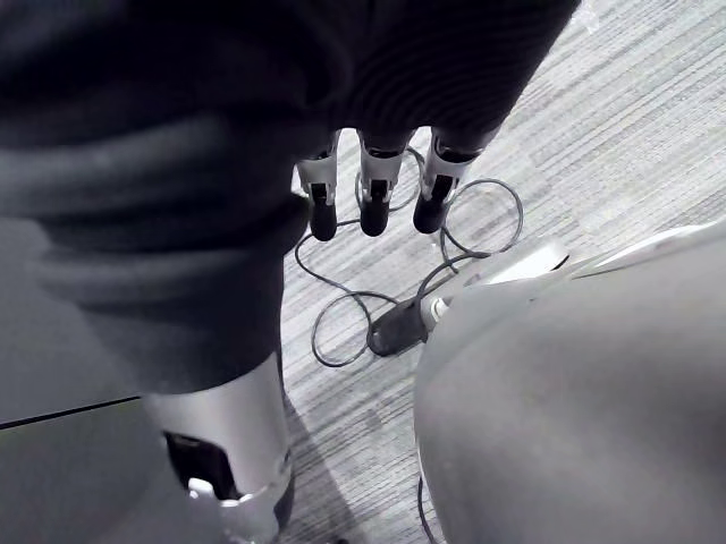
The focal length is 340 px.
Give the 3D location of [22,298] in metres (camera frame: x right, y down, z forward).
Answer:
(-0.288, 0.015, 0.293)

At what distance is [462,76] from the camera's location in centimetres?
6.8

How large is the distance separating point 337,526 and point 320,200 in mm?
573

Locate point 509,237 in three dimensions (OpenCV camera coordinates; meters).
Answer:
(0.239, -0.069, 0.529)

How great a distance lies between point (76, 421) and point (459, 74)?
14.09 inches

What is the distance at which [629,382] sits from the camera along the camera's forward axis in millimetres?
65

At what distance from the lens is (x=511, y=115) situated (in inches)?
21.17

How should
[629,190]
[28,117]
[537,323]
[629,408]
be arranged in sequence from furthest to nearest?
[629,190] > [537,323] > [629,408] > [28,117]

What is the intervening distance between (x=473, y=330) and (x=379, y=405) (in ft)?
1.490

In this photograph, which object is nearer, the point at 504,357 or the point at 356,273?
the point at 504,357

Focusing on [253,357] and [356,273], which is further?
[356,273]

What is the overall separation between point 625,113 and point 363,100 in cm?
62.7

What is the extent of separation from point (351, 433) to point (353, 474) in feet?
0.210

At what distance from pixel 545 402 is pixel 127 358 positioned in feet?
0.275

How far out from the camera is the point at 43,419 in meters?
0.257

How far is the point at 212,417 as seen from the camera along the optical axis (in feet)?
0.205

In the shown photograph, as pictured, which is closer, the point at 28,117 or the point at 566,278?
the point at 28,117

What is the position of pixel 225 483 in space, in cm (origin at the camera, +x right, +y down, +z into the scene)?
(-2.6, 4.0, 6.8)

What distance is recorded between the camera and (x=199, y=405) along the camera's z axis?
6.1 centimetres

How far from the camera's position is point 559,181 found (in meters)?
0.519

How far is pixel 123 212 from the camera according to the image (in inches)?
1.75

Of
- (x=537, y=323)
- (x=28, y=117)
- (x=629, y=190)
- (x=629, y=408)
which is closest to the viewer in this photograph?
(x=28, y=117)

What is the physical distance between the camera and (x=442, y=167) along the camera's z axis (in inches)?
5.56
